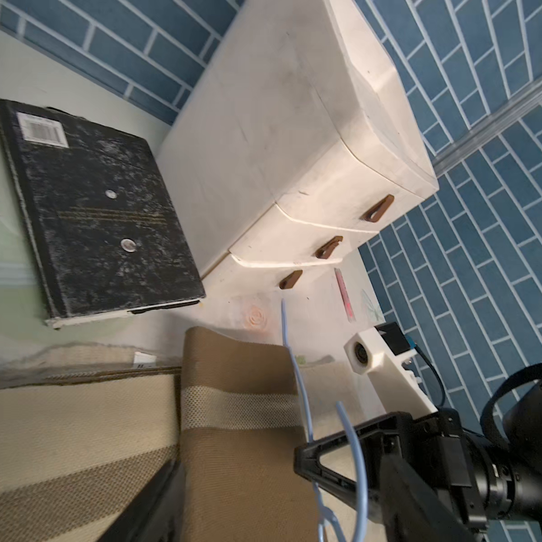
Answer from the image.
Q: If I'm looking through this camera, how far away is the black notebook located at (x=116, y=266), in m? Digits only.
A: 0.294
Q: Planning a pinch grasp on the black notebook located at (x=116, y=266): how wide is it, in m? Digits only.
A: 0.154
